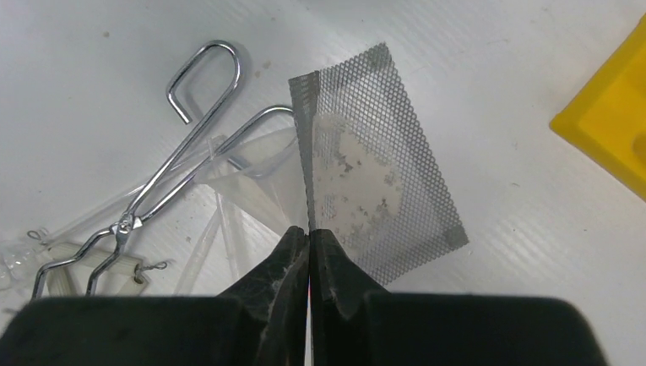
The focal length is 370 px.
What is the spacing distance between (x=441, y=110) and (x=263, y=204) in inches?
4.61

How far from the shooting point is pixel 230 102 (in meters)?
0.21

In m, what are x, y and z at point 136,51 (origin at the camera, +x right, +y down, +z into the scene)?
(-0.111, -0.078, 0.213)

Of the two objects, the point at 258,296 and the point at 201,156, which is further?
the point at 201,156

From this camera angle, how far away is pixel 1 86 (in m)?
0.22

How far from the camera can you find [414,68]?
0.21m

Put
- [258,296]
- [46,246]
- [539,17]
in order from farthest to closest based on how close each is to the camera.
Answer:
[46,246]
[539,17]
[258,296]

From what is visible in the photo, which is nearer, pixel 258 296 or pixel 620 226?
pixel 258 296

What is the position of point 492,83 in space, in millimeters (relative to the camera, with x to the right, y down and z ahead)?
(95, -56, 206)

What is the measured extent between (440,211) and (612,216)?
0.321 feet

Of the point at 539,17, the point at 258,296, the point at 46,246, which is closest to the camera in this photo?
the point at 258,296

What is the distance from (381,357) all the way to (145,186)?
222mm

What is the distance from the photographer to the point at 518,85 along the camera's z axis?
0.20 meters

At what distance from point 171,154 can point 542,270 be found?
23.1 cm

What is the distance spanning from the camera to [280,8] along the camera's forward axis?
20.7 cm

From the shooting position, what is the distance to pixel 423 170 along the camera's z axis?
212 millimetres

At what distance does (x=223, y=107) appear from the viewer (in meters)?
0.21

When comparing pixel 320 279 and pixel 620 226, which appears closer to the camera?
pixel 320 279

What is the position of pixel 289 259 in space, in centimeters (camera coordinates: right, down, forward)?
(-0.9, 2.1, 10.1)

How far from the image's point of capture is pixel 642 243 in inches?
8.30

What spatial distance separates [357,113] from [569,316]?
0.18 m

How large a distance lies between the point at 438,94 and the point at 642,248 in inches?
5.80

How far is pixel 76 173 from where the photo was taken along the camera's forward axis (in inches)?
8.77
